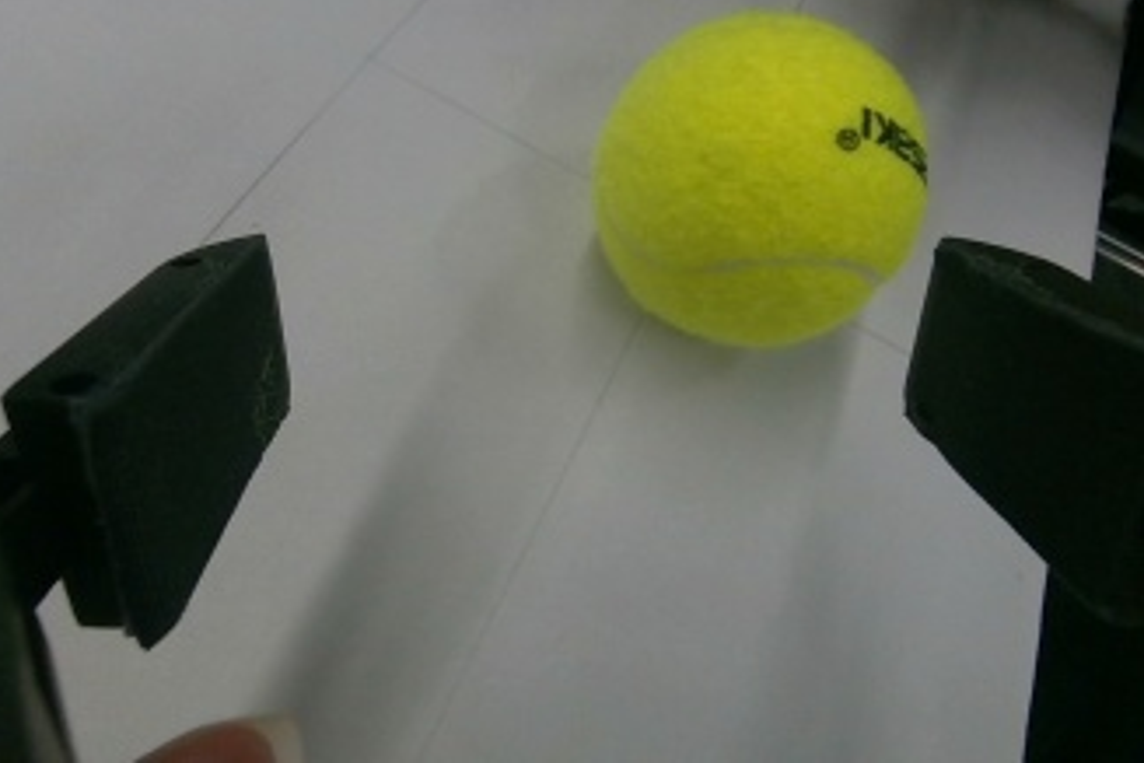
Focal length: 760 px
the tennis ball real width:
0.061 meters
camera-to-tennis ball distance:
0.128 meters
